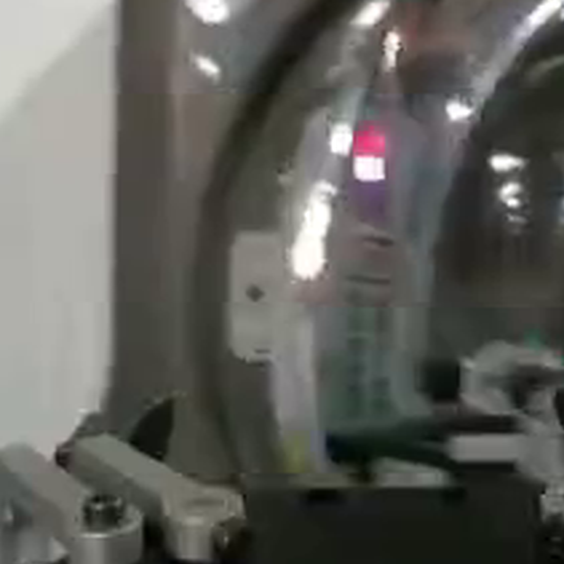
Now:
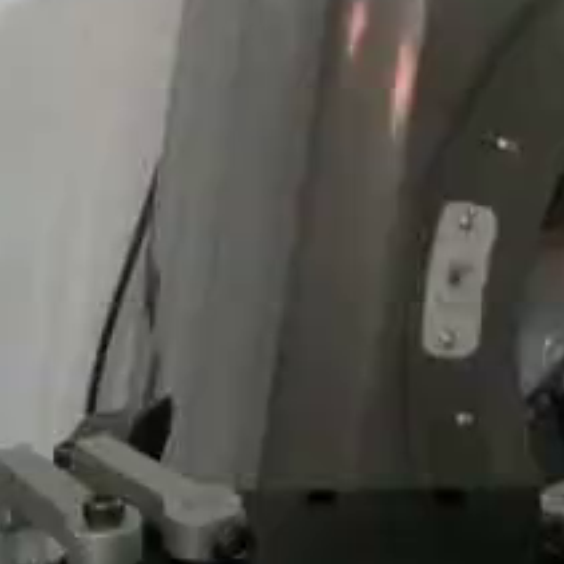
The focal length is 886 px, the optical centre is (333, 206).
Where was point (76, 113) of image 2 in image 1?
[54, 210]
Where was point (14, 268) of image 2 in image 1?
[19, 354]
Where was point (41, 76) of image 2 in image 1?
[19, 183]
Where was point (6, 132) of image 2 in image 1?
out of view
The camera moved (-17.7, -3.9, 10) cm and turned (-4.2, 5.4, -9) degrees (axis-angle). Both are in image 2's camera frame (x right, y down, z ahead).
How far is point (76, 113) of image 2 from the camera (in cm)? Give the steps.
Match in image 1: (54, 210)
Lens distortion: small
Corrected for the turn = (54, 210) rotated by (4.2, -5.4, 9) degrees = (-34, 92)
Shift in x = -34 - 76 = -110 px
Pixels from centre = -34 - 333 = -367 px
Depth = (focal length * move right - pixels from centre * move ahead) / shift = (886 * (-17.7) - (-367) * 10) / (-110) = (-15682.2 - (-3670)) / (-110) = -12012.2 / (-110) = 109.2 cm
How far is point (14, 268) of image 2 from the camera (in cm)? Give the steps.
Match in image 1: (19, 354)
Lens distortion: small
Corrected for the turn = (19, 354) rotated by (4.2, -5.4, 9) degrees = (-91, 234)
Shift in x = -91 - 14 = -105 px
Pixels from centre = -91 - 333 = -424 px
Depth = (focal length * move right - pixels from centre * move ahead) / shift = (886 * (-17.7) - (-424) * 10) / (-105) = (-15682.2 - (-4240)) / (-105) = -11442.2 / (-105) = 109.0 cm
